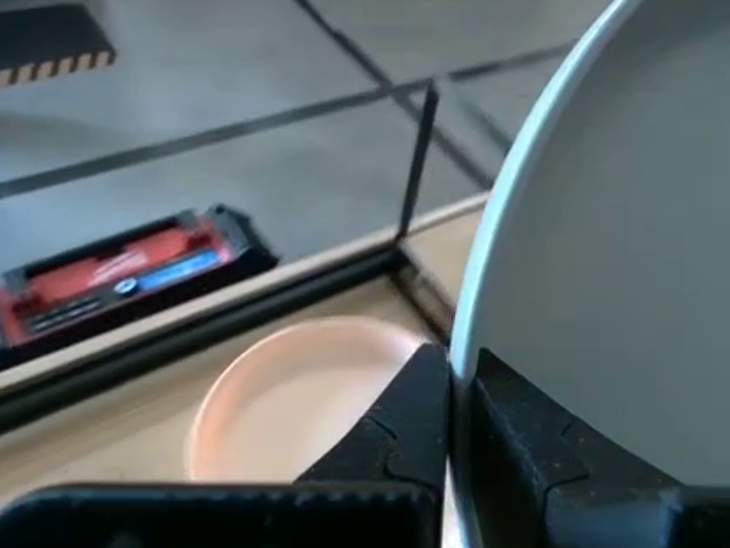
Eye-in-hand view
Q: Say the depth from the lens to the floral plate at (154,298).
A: The camera can't see the floral plate from here.
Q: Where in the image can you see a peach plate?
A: (291,414)
